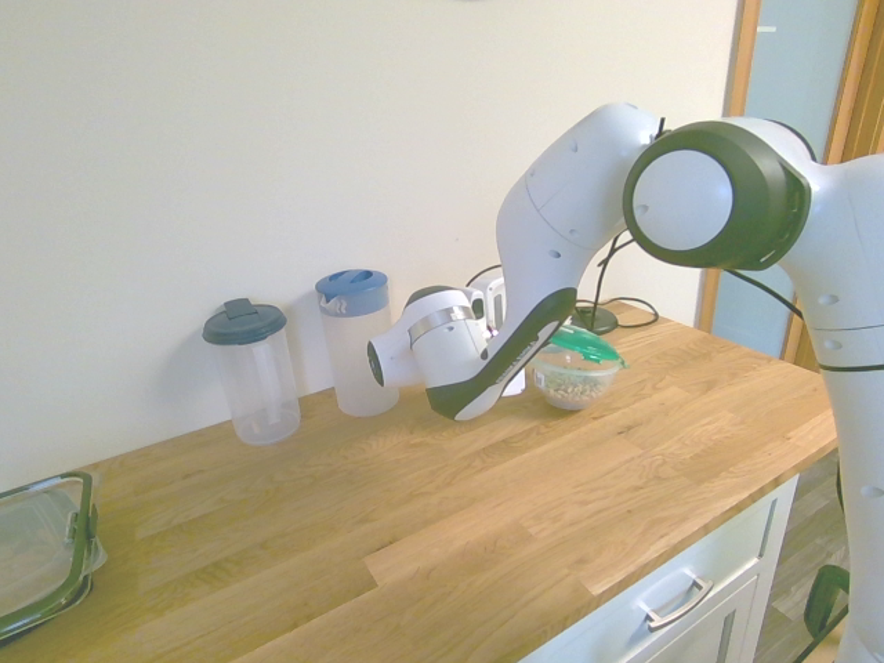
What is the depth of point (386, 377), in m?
0.759
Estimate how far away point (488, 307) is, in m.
0.831
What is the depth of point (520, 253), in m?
0.542
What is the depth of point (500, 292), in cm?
85.0
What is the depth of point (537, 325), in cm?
57.0
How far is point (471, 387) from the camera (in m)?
0.660
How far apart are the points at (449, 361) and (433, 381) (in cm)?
3.7
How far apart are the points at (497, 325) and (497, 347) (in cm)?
25.1
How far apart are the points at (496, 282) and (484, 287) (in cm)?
2.2
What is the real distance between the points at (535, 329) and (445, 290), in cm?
17.7
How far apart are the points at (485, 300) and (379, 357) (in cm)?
18.8
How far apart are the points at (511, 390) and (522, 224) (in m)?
0.425
